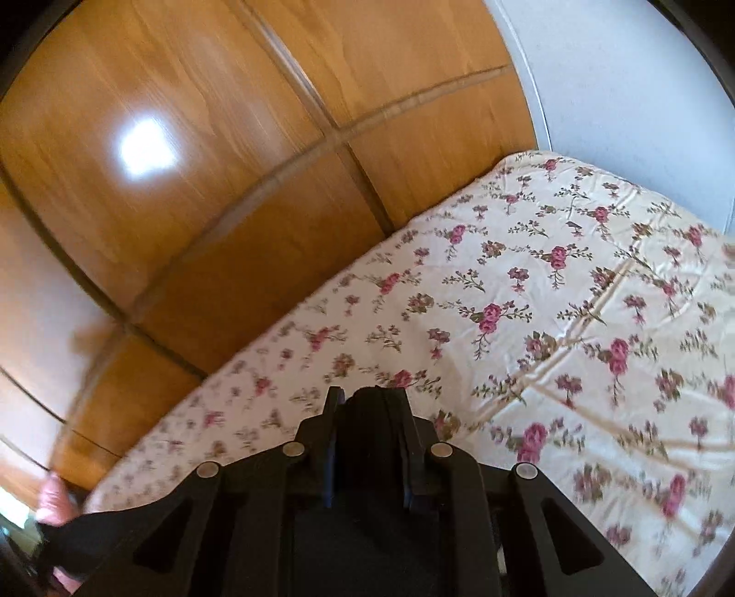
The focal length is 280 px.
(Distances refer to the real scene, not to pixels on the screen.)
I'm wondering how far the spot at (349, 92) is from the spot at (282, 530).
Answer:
The 3D distance between the spot at (282, 530) and the spot at (349, 92) comes to 15.8 inches.
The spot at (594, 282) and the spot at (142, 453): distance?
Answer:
The spot at (594, 282) and the spot at (142, 453) sit about 28.0 inches from each other.
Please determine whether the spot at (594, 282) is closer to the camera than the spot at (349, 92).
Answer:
Yes.
